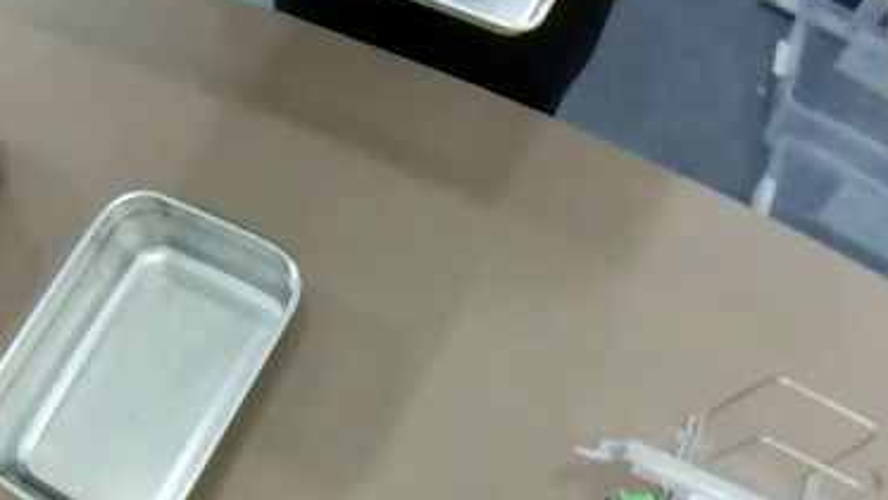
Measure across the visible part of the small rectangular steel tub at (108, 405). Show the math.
Real span ≈ 12.6 cm
Edges: (37, 307), (229, 418)
Span in the image = √((229 - 37)² + (418 - 307)²) = 222 px
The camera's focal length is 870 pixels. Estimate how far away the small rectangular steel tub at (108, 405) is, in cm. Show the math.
Distance = focal length · real span / span in the image = 870 · 12.6 / 222 = 49.4 cm
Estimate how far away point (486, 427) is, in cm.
48.8
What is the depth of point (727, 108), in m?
1.628
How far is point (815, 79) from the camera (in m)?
1.611
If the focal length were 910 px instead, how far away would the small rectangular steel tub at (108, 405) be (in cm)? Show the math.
Distance = focal length · real span / span in the image = 910 · 12.6 / 222 = 51.6 cm
